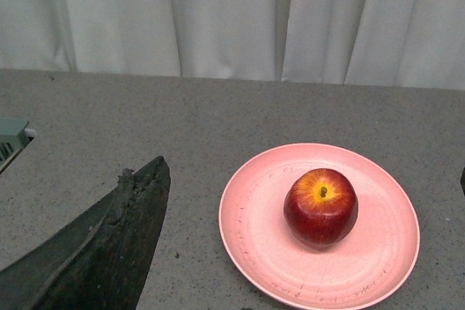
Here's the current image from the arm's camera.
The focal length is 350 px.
Prompt: teleop here, will the apple fit between the pads at 42 mm open? (yes/no)
Response: no

Prompt: Checking: how far is the apple from my camera right now? Tell me briefly.
Response: Somewhere near 352 mm.

